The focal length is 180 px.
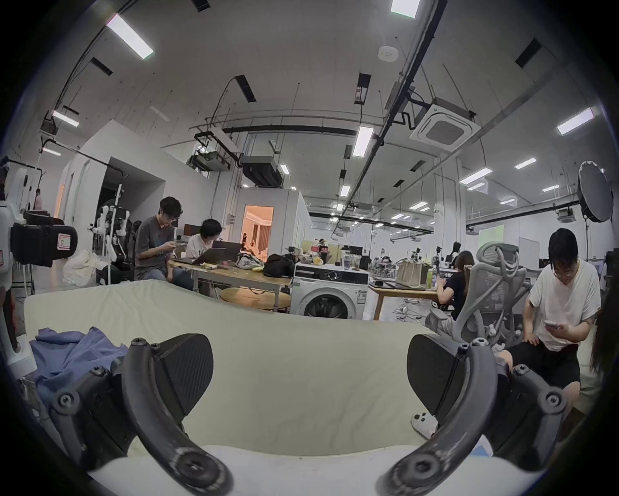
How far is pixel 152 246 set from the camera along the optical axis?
1.31 m

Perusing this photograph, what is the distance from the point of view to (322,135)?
596.4cm

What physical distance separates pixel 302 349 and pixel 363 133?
383.1cm

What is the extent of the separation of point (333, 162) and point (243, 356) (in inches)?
328.06

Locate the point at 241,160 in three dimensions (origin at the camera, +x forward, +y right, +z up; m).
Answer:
(4.926, -2.043, 2.645)

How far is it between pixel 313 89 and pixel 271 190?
148.97 inches

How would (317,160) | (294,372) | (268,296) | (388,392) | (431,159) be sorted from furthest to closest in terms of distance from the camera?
(317,160)
(431,159)
(268,296)
(294,372)
(388,392)

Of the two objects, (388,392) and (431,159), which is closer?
(388,392)

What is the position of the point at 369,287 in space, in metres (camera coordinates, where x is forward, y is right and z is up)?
(1.396, 0.482, -0.316)

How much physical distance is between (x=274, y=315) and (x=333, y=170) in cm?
826.8

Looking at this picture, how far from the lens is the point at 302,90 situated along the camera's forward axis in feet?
12.50

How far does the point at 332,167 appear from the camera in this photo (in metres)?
7.90

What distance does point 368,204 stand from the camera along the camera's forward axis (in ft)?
27.41

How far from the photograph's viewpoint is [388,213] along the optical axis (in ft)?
27.58

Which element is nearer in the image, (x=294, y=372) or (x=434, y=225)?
(x=294, y=372)

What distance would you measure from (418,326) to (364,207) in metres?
7.96

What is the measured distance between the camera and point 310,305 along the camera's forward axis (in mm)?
1405

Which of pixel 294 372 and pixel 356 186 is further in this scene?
pixel 356 186

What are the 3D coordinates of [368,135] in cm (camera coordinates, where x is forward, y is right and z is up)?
(316.7, 121.1, 230.1)

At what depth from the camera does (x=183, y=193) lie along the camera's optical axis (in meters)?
4.52

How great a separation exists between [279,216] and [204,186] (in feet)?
9.57

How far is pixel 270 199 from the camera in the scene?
6.43 meters

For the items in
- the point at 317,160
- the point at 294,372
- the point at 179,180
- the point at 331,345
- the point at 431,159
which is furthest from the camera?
the point at 317,160
